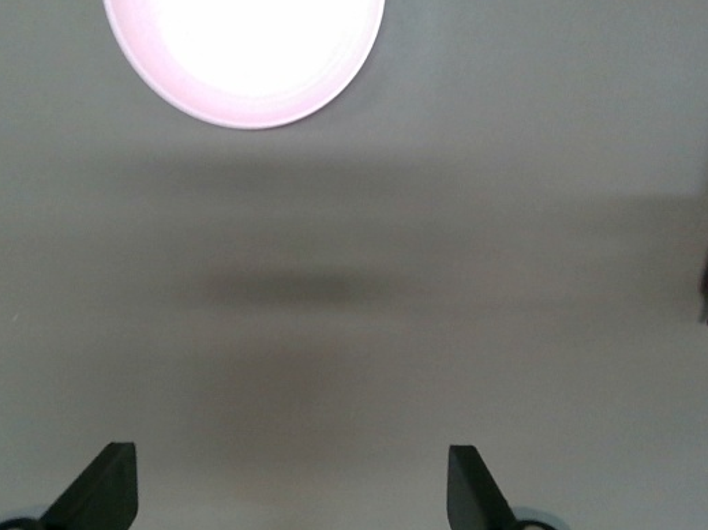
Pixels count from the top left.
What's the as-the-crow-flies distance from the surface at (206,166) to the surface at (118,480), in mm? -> about 325 mm
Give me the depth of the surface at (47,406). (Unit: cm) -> about 48.3 cm
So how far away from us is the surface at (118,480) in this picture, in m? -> about 0.135 m
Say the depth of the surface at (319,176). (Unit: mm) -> about 435 mm
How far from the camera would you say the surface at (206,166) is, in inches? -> about 16.7 in
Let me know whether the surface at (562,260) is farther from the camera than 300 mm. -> yes
